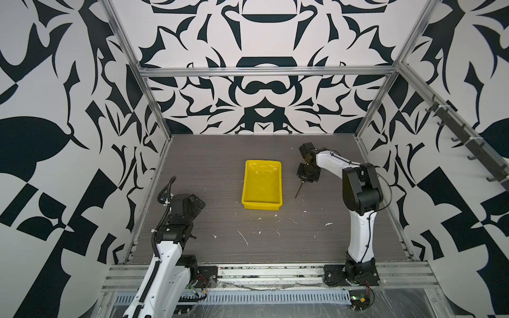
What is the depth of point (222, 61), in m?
0.936
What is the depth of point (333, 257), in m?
0.800
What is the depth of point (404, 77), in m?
0.866
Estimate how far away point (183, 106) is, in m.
1.127
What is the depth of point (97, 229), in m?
0.714
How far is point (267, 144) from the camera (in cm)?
123.5
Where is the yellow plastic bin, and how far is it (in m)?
(261, 190), 0.992 m
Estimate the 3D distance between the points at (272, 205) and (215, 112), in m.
0.628
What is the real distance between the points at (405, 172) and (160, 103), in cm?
126.6
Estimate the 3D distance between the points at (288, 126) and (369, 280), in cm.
83.9
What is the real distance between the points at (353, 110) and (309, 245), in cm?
77.7
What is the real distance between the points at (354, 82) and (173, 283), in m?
1.134
